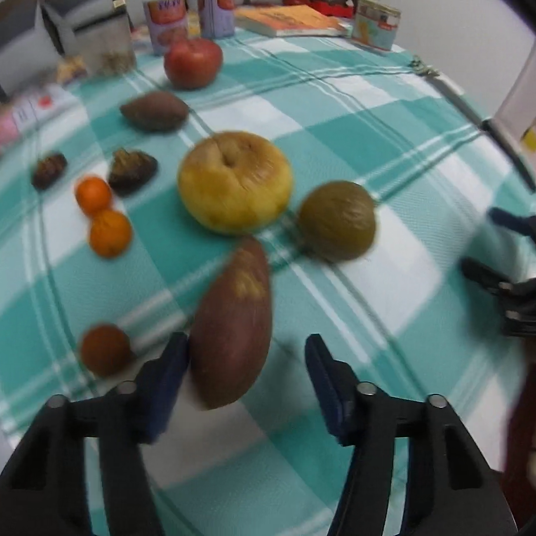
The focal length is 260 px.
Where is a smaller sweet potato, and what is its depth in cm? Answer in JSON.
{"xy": [231, 330], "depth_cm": 10.4}
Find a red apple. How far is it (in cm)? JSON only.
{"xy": [192, 62], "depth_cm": 19.3}
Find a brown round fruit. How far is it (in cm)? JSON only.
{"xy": [336, 222], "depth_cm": 12.5}
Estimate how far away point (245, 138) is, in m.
0.128
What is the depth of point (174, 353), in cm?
9.7
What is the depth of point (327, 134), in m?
0.201
